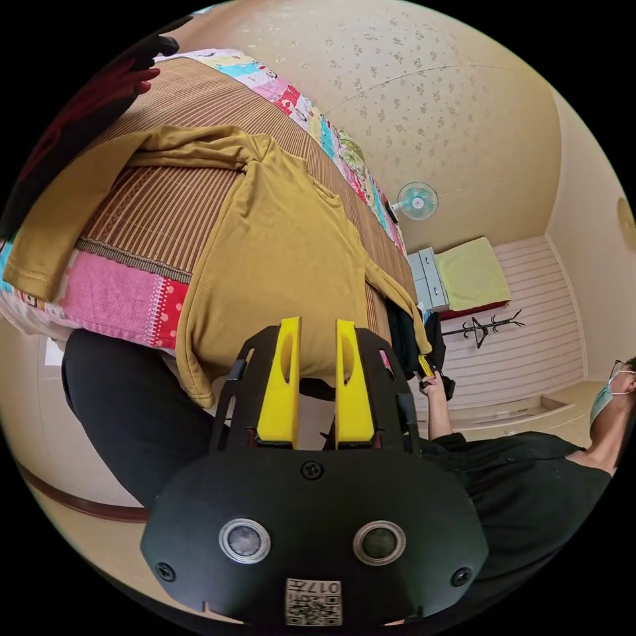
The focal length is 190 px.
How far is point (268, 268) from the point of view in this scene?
0.940 feet

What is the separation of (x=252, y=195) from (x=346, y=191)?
680 mm

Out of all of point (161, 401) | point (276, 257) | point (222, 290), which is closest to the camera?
point (161, 401)

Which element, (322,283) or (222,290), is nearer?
(222,290)

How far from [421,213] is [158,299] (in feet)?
6.53

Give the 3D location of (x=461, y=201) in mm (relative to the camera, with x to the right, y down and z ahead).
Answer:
(1635, -1432, 1511)

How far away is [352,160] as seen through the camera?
979mm

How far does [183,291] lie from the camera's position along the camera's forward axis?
0.18m

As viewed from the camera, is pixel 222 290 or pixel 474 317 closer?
pixel 222 290

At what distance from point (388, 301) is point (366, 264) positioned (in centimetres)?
21.5

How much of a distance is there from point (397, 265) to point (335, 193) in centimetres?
70.1

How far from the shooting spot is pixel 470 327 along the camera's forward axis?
2138 mm

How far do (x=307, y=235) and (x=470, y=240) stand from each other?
3006 mm

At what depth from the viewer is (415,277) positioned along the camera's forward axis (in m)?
2.35

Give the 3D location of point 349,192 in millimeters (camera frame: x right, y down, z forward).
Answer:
(143, -658, 791)

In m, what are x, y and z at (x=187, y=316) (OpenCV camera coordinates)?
(-0.151, -0.009, 0.181)

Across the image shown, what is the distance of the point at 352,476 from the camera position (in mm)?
44

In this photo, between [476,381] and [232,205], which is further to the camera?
[476,381]

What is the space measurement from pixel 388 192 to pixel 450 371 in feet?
8.25

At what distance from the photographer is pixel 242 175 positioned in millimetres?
268

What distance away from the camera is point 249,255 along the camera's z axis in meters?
0.26

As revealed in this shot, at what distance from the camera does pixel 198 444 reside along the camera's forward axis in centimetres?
15.8

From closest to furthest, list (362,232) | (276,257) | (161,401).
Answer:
(161,401)
(276,257)
(362,232)
